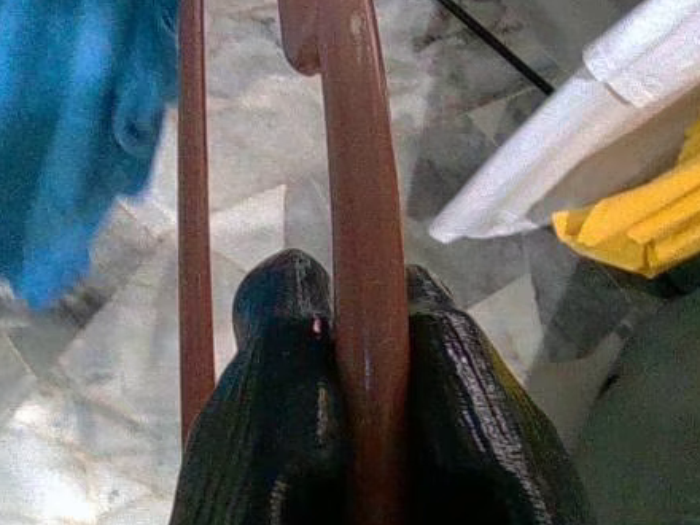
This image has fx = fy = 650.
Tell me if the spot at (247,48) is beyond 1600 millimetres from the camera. nope
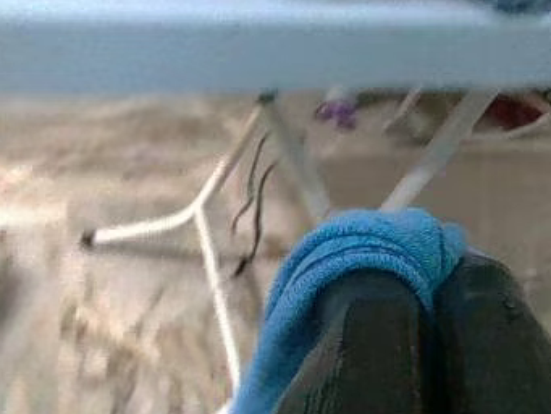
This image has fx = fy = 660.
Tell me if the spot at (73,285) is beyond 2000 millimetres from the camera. nope
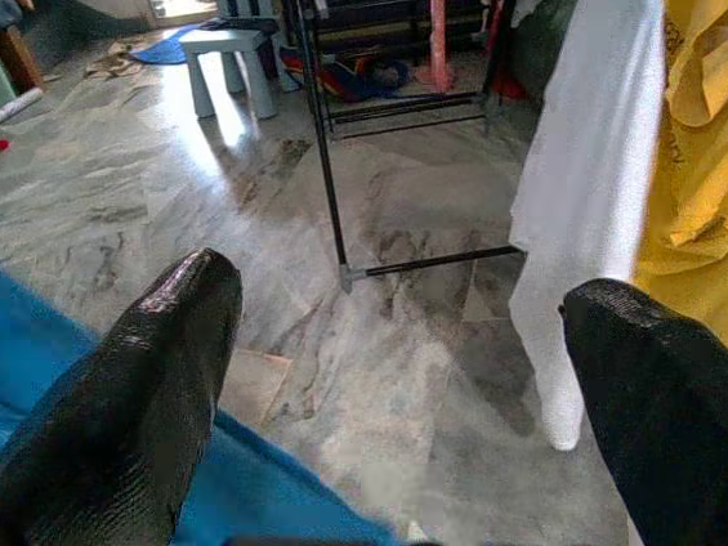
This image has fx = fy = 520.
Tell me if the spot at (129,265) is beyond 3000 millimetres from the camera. nope
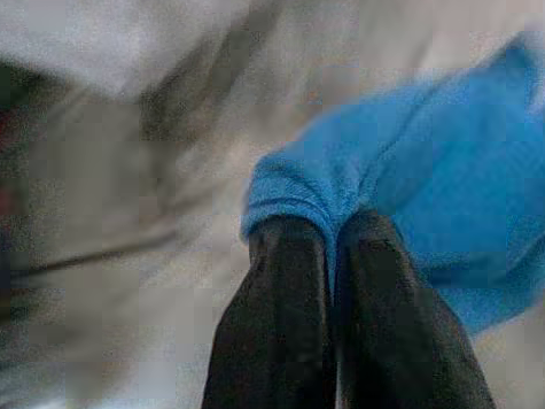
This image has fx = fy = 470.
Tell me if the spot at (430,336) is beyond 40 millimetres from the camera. yep
